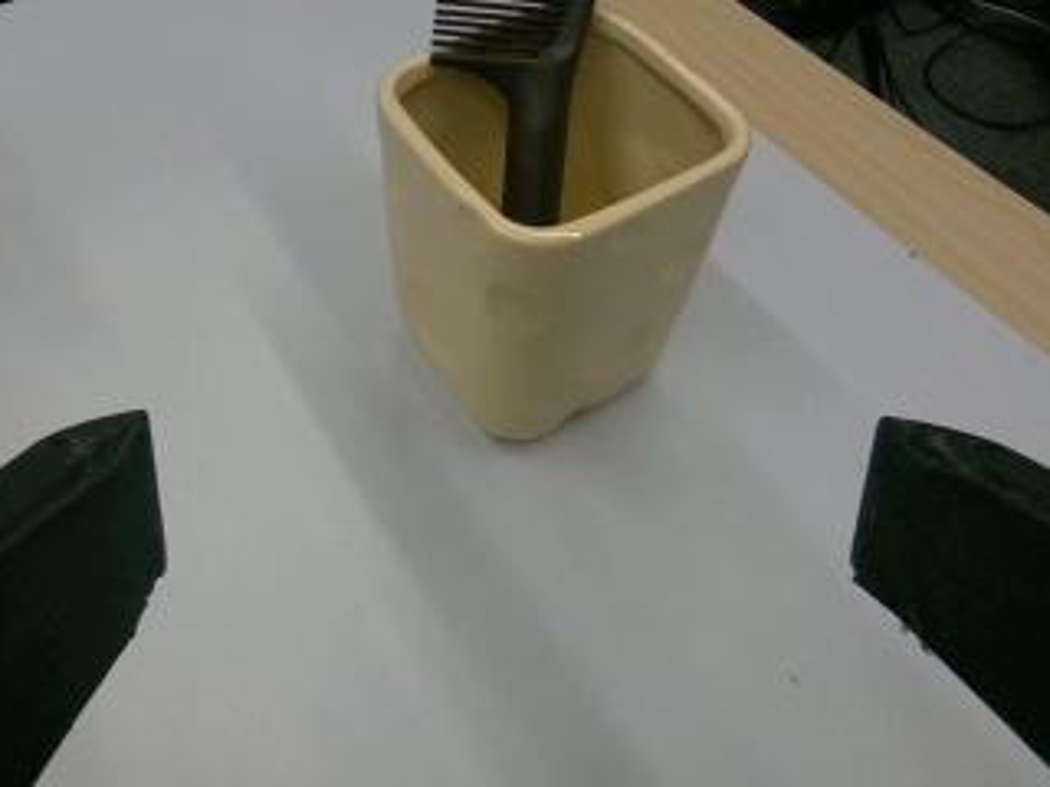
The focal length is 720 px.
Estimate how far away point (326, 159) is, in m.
0.342
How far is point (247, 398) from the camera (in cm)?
27.3
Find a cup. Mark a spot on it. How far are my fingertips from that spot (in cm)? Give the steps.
Where the fingertips would meet: at (501, 434), depth ≈ 11.2 cm
Cup: at (539, 306), depth ≈ 18.5 cm
Forward = object depth − fingertip depth = 18.5 − 11.2 = 7.3 cm
Right of the fingertips ≈ 1.6 cm
Down from the fingertips ≈ -2.9 cm
Straight-line distance = √(forward² + right² + down²) = √(7.3² + 1.6² + (-2.9)²) = 8.0 cm
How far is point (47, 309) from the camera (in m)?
0.297
